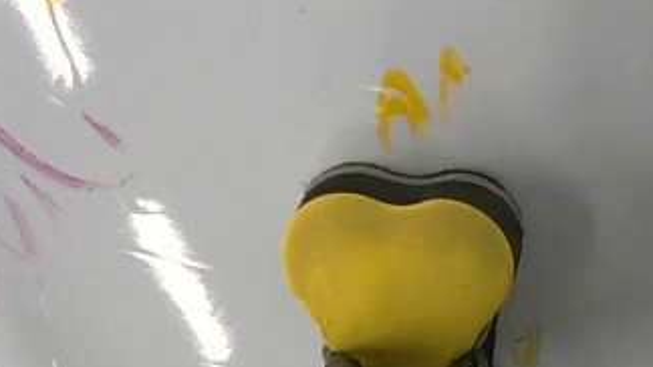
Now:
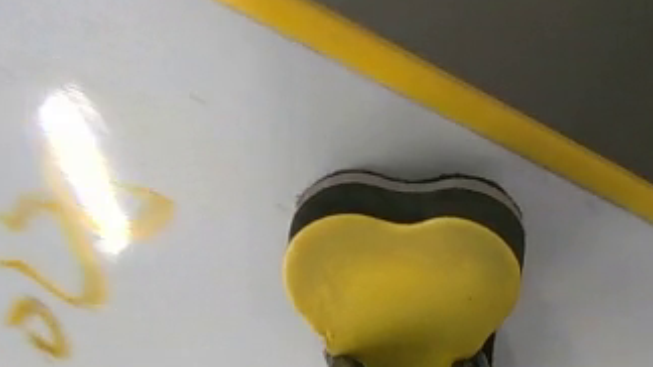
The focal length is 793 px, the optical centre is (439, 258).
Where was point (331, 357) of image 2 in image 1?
moved
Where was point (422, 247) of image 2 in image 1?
moved
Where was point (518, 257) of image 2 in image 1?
moved
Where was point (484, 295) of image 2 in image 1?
moved
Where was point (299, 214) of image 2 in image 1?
moved
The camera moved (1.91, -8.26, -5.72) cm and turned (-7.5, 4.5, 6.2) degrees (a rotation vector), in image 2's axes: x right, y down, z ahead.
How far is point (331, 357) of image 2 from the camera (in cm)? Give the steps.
Same point in image 1: it moved, so can't triangulate
Depth ≈ 13.6 cm
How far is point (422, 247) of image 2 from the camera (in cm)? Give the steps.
Same point in image 1: it moved, so can't triangulate
Depth ≈ 12.4 cm
